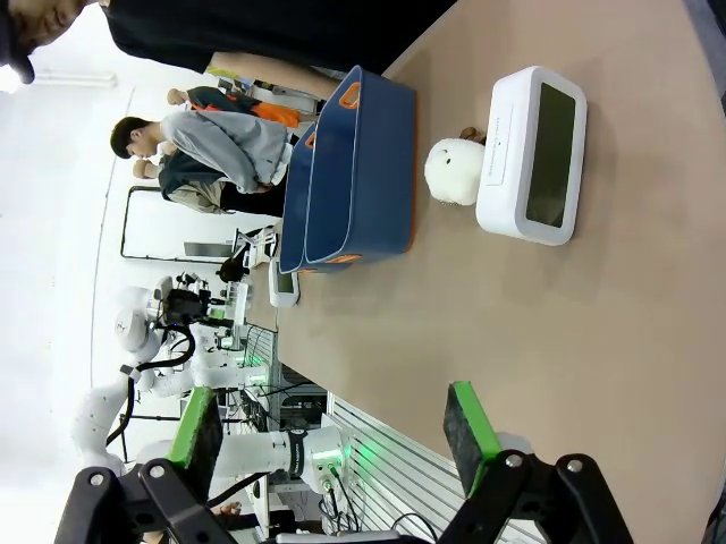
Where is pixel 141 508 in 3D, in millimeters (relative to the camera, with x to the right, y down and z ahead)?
(-56, 58, 82)

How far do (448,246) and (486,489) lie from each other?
1.325 feet

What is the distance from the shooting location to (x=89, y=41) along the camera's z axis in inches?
140.34

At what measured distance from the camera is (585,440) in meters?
0.272

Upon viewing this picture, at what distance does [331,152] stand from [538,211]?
484 millimetres

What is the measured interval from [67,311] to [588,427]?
18.354 ft

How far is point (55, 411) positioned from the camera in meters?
4.023

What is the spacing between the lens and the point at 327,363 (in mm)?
823

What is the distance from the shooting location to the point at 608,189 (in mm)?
275

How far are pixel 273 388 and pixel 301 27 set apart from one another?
183.8 cm

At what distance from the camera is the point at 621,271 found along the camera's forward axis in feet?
0.860

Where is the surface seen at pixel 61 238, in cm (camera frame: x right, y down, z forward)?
(-386.8, -53.0, 424.2)

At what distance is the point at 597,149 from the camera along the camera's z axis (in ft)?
0.932

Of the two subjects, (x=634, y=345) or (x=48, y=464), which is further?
(x=48, y=464)

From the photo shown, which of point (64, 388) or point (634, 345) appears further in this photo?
point (64, 388)

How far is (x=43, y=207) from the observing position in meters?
4.118

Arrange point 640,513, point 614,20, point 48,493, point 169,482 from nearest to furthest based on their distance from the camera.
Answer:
1. point 169,482
2. point 640,513
3. point 614,20
4. point 48,493

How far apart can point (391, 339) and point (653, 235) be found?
1.305ft

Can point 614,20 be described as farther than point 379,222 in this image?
No

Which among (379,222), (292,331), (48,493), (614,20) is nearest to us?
(614,20)

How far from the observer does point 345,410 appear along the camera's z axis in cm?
109.2

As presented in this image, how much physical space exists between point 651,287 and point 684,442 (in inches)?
4.36

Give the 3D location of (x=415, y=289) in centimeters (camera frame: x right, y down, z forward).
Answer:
(6.8, 1.3, 53.5)
